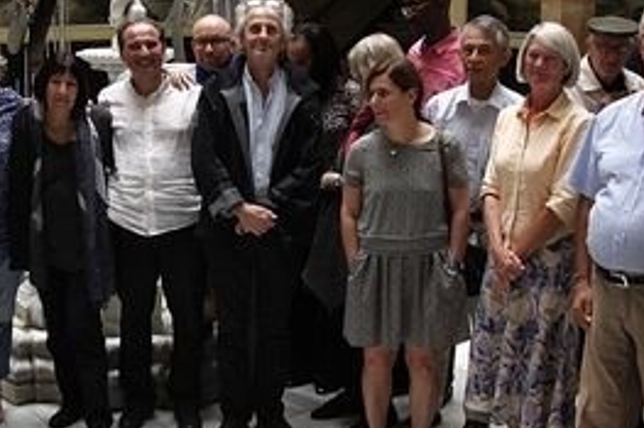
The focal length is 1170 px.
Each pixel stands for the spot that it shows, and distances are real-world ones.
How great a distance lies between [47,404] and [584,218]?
2588mm

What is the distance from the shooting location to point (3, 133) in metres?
4.62

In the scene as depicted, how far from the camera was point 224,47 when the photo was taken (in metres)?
4.83

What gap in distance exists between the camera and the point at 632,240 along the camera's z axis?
3.50m

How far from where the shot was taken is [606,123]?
3694 mm

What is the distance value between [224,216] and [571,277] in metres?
1.29

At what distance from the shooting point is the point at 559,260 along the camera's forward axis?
4.14 m

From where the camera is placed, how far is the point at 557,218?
13.1 feet

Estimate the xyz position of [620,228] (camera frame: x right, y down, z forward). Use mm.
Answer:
(849, 46, 3522)

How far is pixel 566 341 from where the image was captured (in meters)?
4.20

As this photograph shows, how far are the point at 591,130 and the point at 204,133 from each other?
150 cm

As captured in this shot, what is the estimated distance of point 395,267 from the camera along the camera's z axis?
428 centimetres

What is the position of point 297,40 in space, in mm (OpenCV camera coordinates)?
(-110, -735, 5043)

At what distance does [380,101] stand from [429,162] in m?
0.28

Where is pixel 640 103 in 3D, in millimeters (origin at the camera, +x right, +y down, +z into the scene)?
(913, -316, 3586)

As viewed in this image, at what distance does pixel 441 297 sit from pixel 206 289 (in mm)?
1200

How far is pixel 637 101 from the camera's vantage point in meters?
3.59

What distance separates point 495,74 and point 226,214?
3.64 ft
